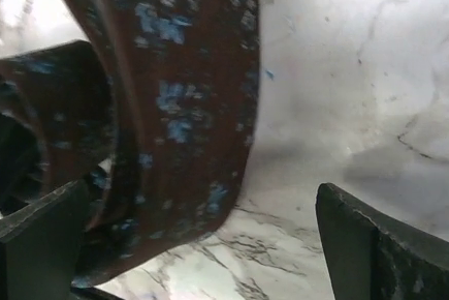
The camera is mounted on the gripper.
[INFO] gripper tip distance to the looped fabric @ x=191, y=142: 1.9 centimetres.
